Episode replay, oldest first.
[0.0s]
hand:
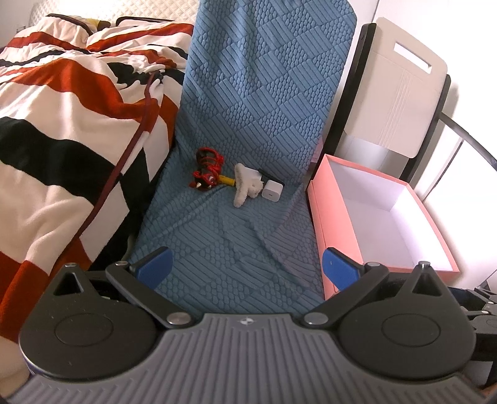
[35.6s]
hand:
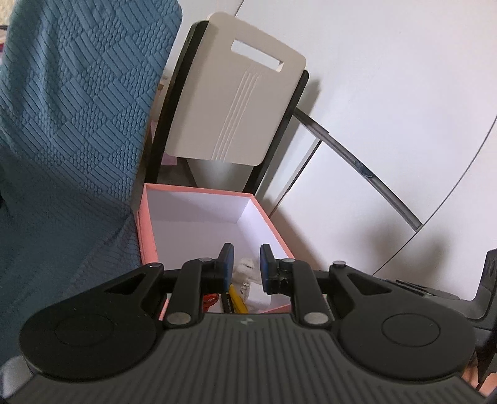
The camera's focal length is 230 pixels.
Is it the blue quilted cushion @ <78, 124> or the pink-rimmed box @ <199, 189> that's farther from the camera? Looks like the pink-rimmed box.
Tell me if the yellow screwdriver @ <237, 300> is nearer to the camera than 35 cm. no
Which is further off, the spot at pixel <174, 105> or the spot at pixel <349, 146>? Farther: the spot at pixel <349, 146>
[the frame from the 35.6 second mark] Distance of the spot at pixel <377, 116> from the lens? Roughly 52.1 cm.
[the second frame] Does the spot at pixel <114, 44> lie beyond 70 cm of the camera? no
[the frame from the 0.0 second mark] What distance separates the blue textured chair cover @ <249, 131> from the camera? Estimated at 57.4 cm.
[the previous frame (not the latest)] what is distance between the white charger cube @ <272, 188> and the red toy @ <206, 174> Close to 16.6 cm.
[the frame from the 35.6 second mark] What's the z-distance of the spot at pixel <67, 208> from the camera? Estimated at 43.7 cm.
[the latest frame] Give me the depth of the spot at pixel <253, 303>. Approximately 48.2 cm.
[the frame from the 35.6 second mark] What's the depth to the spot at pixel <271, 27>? Somewhere near 83.2 cm.
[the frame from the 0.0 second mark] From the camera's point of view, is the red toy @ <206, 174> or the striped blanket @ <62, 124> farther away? The red toy is deeper.
